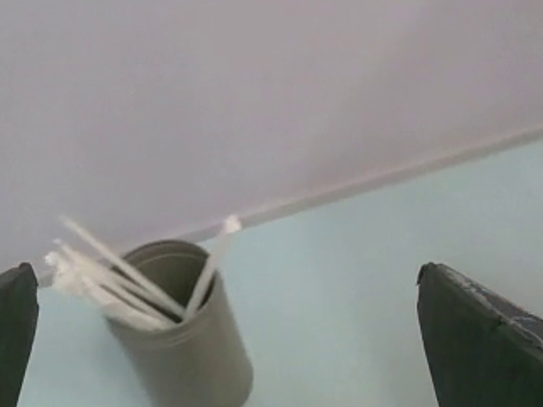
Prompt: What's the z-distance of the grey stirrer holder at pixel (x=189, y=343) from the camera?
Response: 53.8cm.

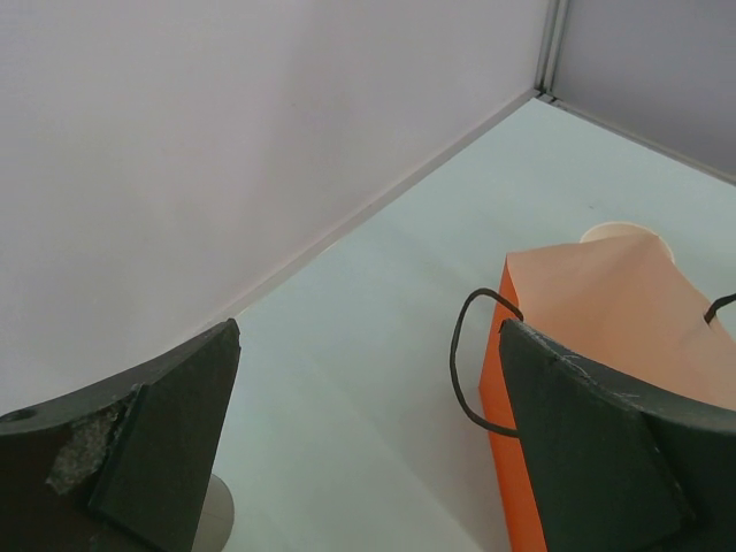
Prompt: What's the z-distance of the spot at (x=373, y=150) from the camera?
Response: 68.4cm.

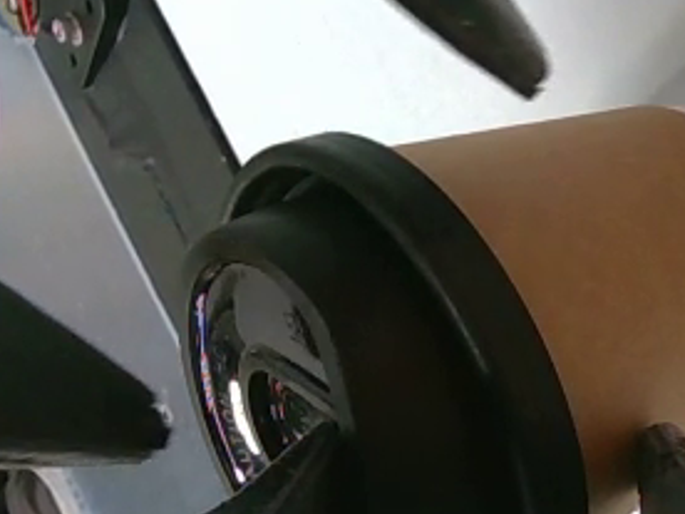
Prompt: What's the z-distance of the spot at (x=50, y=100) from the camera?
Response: 51.0cm.

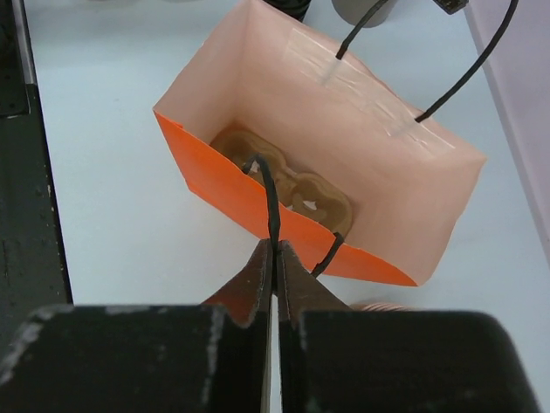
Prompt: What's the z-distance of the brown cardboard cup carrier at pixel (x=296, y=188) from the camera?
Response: 46.3cm.

